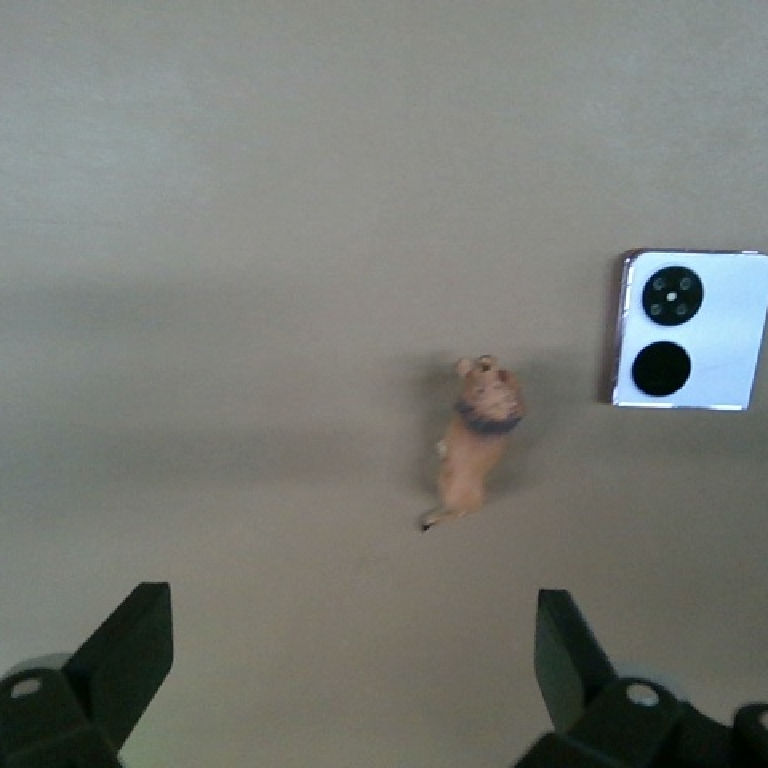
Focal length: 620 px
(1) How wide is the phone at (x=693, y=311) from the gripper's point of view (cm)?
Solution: About 7.6 centimeters.
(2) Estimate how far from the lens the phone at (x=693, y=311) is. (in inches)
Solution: About 12.7 inches.
